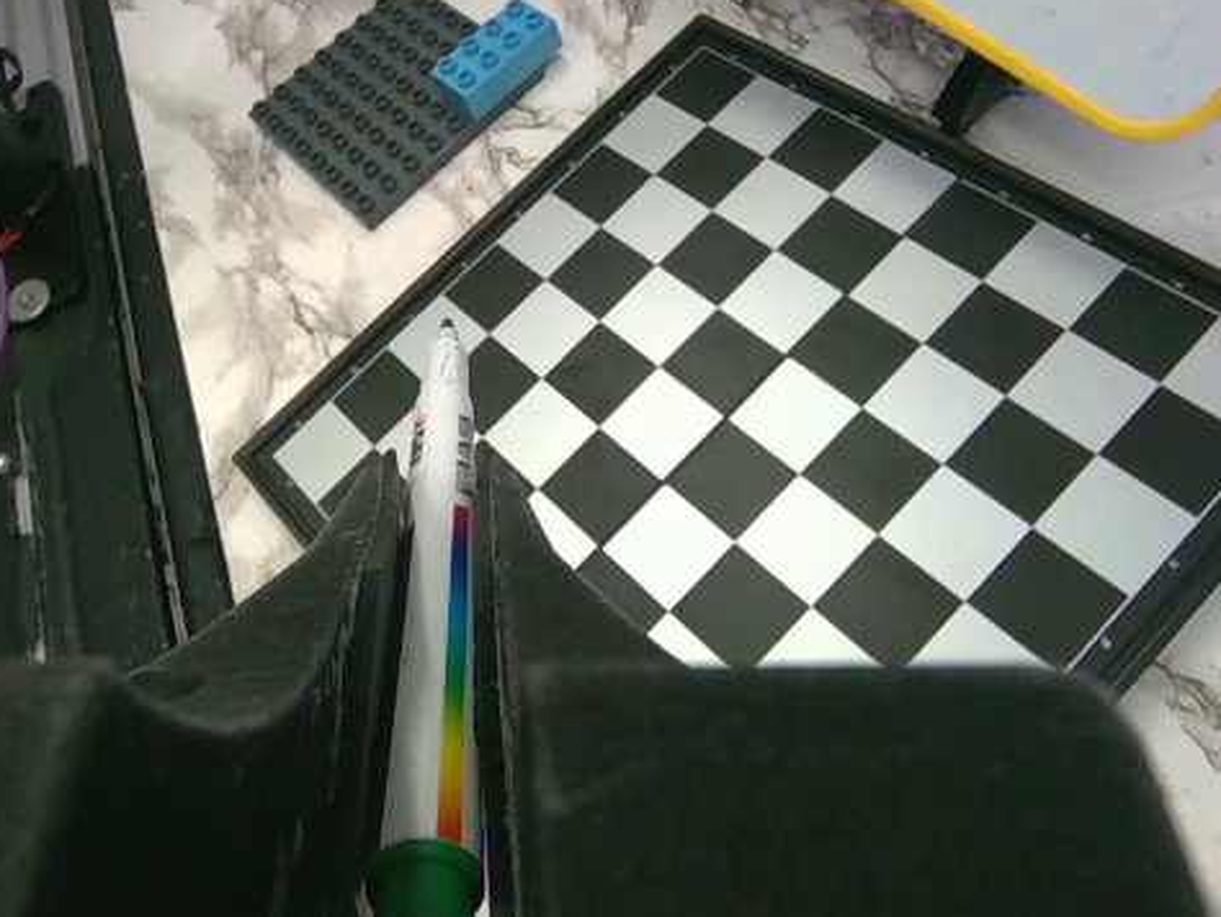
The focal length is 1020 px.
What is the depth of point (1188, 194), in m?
0.405
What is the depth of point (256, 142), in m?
0.595
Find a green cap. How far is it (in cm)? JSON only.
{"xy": [423, 884], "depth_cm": 8.5}
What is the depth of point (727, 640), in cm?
35.9
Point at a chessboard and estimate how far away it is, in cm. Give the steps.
Location: (830, 387)
Edges: (454, 252), (1190, 611)
Span in the image = sqrt((1190 - 454)**2 + (611 - 252)**2) = 819 px
Physical span ~ 31.8 cm
Depth = focal length * physical span / span in the image = 1020 * 31.8 / 819 = 39.6 cm
